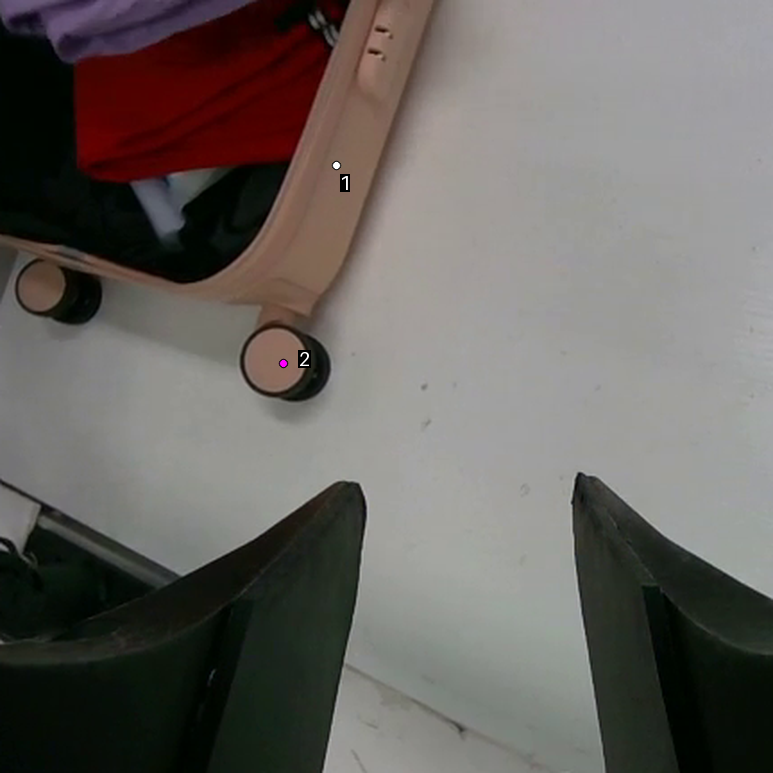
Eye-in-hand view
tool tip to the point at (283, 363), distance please 38.7 cm.
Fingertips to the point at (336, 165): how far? 38.8 cm.
